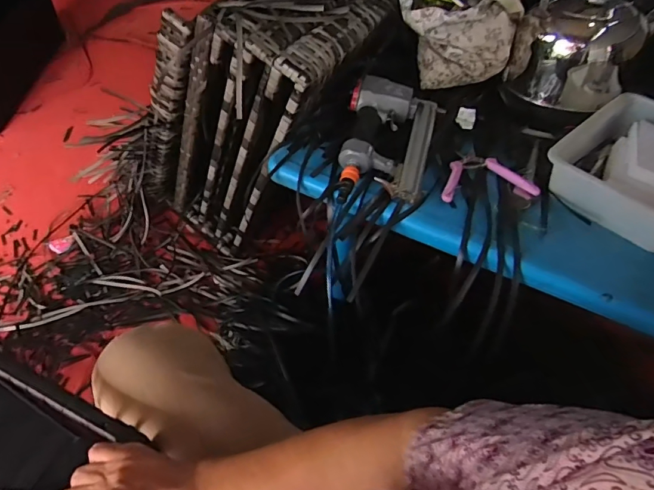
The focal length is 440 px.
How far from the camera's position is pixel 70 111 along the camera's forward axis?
1622 mm

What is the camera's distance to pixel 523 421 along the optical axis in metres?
0.287

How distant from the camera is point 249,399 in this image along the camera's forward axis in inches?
20.97

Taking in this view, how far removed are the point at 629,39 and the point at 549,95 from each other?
0.140 metres

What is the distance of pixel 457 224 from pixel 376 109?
25.5cm

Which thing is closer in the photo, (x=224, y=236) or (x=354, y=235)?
(x=354, y=235)

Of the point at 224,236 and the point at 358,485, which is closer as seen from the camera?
the point at 358,485

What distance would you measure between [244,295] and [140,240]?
362mm

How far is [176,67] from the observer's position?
0.827m

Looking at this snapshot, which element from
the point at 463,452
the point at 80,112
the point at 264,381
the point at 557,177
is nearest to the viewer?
the point at 463,452

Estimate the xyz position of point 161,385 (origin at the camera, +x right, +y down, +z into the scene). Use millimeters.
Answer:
(-183, 152, 491)

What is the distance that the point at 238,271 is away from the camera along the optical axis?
119.7 centimetres

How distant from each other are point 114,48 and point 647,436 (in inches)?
89.52

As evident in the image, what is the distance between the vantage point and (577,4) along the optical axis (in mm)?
726

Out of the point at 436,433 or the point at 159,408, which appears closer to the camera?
the point at 436,433

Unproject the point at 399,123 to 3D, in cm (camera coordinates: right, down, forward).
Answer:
(12.5, -21.7, 75.4)

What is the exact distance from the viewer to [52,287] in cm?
112.5

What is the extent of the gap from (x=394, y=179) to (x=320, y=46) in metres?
0.241

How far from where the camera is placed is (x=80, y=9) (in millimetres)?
2040

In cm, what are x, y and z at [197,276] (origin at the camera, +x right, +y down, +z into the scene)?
(-34.5, 7.9, 115.2)

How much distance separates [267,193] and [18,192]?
2.704ft

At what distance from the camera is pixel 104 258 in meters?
1.184

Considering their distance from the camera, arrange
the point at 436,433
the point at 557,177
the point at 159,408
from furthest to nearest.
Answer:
1. the point at 557,177
2. the point at 159,408
3. the point at 436,433
